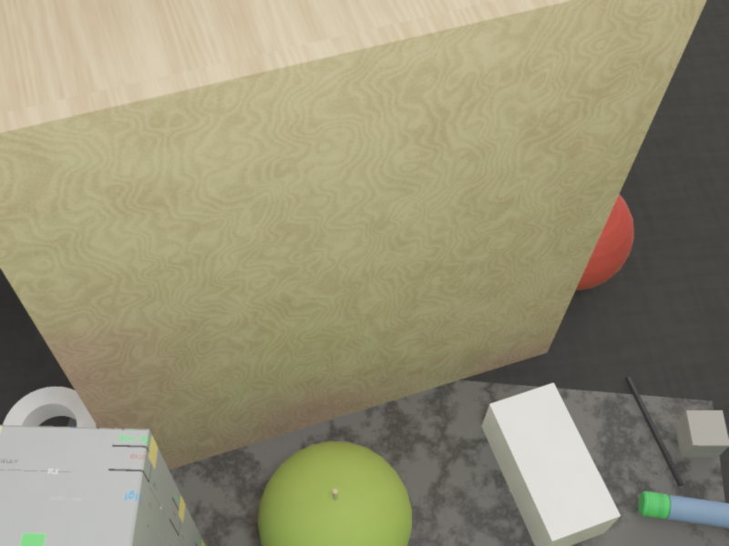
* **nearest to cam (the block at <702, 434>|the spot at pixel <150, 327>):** the spot at pixel <150, 327>
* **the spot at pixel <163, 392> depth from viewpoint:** 44.8 centimeters
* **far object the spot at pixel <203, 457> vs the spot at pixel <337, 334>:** the spot at pixel <203, 457>
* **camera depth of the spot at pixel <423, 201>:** 38.0 centimeters
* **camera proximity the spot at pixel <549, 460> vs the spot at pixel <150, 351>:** the spot at pixel <150, 351>
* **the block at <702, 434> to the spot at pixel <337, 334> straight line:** 23.1 centimeters
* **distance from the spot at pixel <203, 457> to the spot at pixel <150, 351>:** 14.5 centimeters
